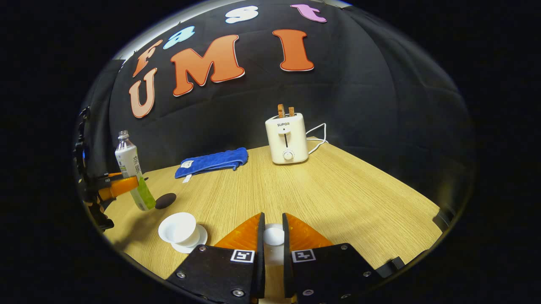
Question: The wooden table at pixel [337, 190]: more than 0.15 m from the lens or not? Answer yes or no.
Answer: yes

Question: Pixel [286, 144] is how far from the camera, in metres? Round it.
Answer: ~0.41 m

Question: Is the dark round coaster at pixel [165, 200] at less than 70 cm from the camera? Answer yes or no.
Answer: yes

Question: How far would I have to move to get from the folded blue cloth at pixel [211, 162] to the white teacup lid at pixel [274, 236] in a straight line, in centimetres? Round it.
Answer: ~50 cm

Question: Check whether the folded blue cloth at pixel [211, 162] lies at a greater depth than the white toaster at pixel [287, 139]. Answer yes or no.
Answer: yes

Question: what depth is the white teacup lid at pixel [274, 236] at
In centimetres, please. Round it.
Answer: ~11 cm

